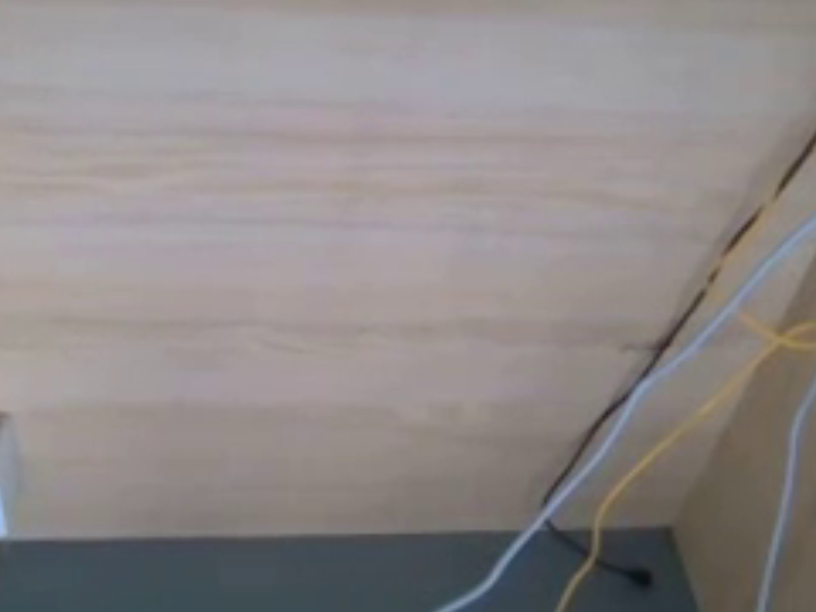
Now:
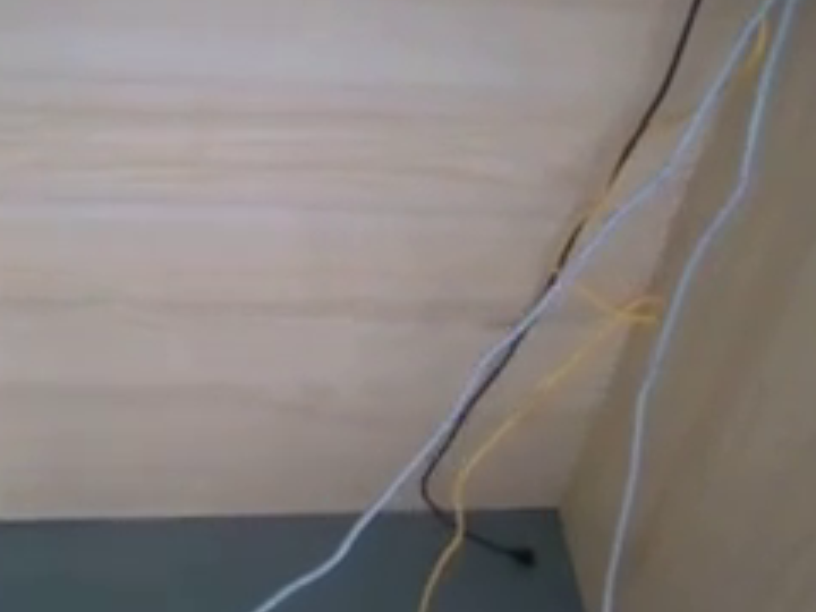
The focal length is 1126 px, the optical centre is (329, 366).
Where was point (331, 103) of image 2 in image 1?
[495, 127]
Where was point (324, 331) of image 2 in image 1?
[461, 353]
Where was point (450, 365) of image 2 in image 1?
[583, 386]
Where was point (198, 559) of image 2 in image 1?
[318, 580]
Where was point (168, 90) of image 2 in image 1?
[332, 114]
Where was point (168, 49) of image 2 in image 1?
[337, 73]
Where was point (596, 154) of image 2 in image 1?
[757, 177]
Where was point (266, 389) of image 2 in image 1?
[396, 410]
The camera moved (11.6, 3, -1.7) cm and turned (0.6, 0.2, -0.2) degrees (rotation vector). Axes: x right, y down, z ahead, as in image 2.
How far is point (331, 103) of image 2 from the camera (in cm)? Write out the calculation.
In image 1: (495, 127)
Lens distortion: small
Corrected for the turn = (495, 127) rotated by (-0.6, -0.2, 0.2) degrees = (491, 140)
Shift in x = 491 - 331 = 160 px
Pixels from centre = 491 - 329 = 162 px
Depth = (focal length * move right - pixels from centre * move ahead) / shift = (1126 * 11.6 - 162 * (-1.7)) / 160 = (13061.6 - (-275.4)) / 160 = 13337 / 160 = 83.4 cm
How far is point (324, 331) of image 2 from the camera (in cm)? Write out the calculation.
In image 1: (461, 353)
Lens distortion: small
Corrected for the turn = (461, 353) rotated by (-0.6, -0.2, 0.2) degrees = (457, 365)
Shift in x = 457 - 324 = 133 px
Pixels from centre = 457 - 329 = 128 px
Depth = (focal length * move right - pixels from centre * move ahead) / shift = (1126 * 11.6 - 128 * (-1.7)) / 133 = (13061.6 - (-217.6)) / 133 = 13279.2 / 133 = 99.8 cm
